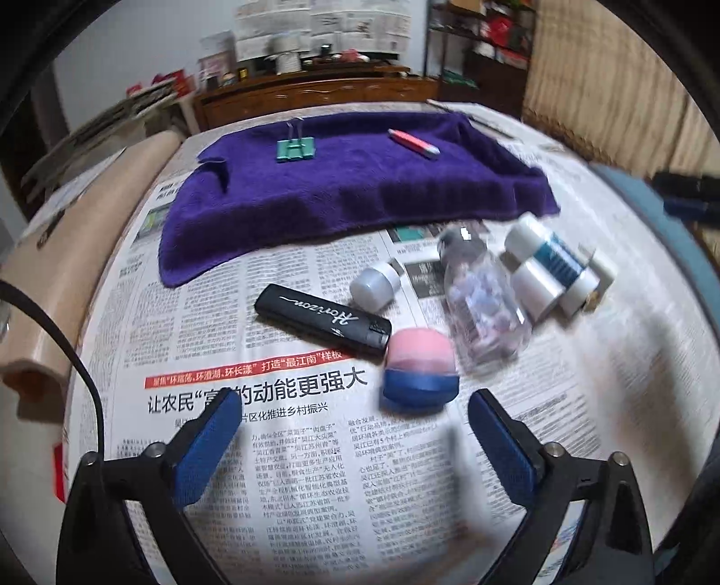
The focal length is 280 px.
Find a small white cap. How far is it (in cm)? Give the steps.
Position in the image: (376, 286)
Edges: (363, 269), (392, 301)
Size in pixels = sqrt((392 - 363)^2 + (301 - 269)^2) = 43 px
Actual size: about 2.4 cm
Distance from the camera = focal length * actual size / size in pixels = 280 * 2.4 / 43 = 15.6 cm
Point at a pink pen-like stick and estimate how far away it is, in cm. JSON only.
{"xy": [414, 142], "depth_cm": 27.7}
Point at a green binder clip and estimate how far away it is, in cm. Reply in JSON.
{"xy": [295, 149], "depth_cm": 26.7}
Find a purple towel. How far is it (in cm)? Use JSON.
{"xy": [342, 189], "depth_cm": 17.6}
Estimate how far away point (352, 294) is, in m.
0.158
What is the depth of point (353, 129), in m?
0.308
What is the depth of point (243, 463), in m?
0.112
